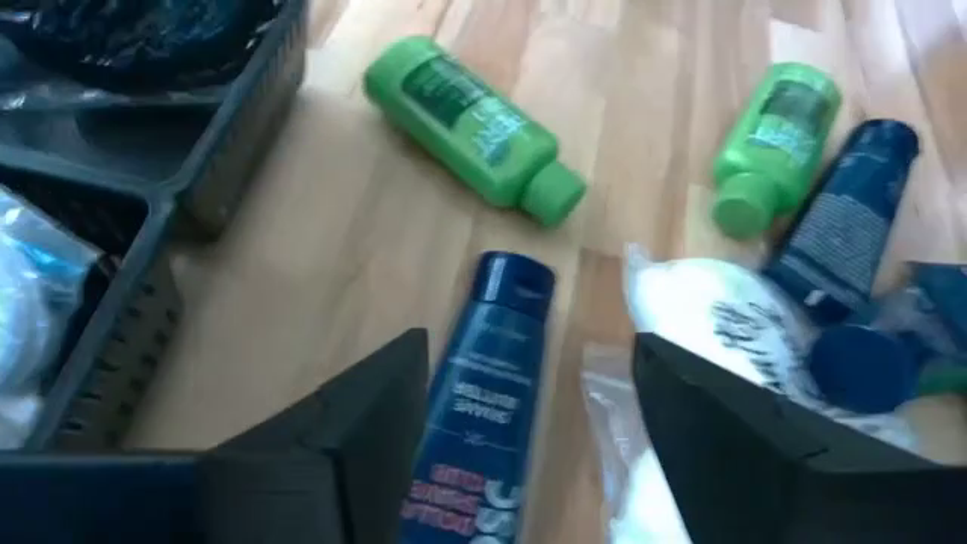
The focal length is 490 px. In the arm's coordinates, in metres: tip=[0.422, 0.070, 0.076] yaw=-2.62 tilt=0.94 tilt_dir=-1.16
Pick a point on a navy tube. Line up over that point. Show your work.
Navy tube: pixel (484, 396)
Going straight down, the gripper lands at: (499, 419)
Error right in the picture ≈ -0.005 m
Error up in the picture ≈ 0.006 m
Picture right, in the arm's axes = (cos(yaw), sin(yaw)) = (cos(-2.62), sin(-2.62)) = (-0.867, -0.498)
Picture up, in the arm's axes = (-sin(yaw), cos(yaw)) = (0.498, -0.867)
Move = error right × picture right + error up × picture up = -0.005 × (-0.867, -0.498) + 0.006 × (0.498, -0.867) = (0.007, -0.003) m
New position = tip + move = (0.422, 0.070) + (0.007, -0.003) = (0.429, 0.067) m
Length of the move = √(0.007² + (-0.003)²) = 0.008 m
Lined up to begin with (within 0.02 m)? 0.008 < 0.02, so yes
